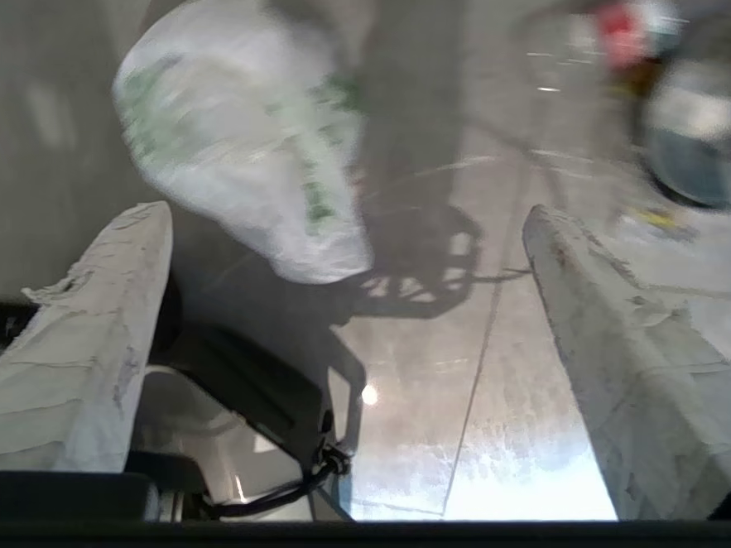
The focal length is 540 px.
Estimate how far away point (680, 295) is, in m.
0.619
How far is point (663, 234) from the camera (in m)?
0.597
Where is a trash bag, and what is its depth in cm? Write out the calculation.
Location: (232, 95)
Edges: (139, 40), (352, 190)
Span in pixels = sqrt((352 - 139)**2 + (190 - 40)**2) = 261 px
True span ~ 23.5 cm
Depth = focal length * true span / span in pixels = 540 * 23.5 / 261 = 48.6 cm
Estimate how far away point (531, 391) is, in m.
0.683
